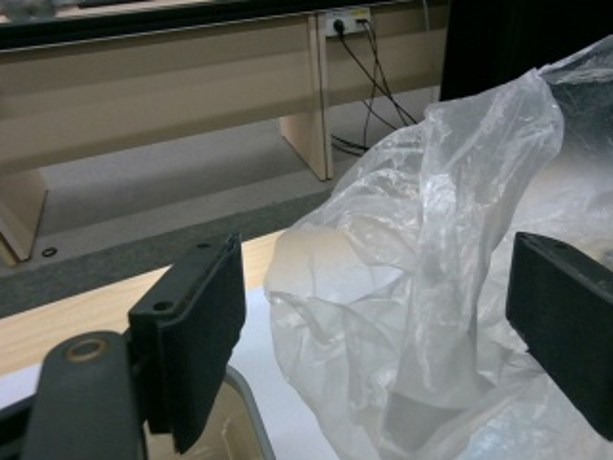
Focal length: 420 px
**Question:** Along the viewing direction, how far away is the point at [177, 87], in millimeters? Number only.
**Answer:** 1418

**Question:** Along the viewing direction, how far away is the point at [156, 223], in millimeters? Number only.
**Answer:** 1704

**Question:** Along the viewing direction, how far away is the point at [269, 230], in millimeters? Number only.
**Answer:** 1602

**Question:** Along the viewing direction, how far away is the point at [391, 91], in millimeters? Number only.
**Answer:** 1648

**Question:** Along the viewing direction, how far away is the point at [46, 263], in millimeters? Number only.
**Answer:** 1551

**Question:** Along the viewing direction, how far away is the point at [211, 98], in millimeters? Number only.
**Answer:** 1481

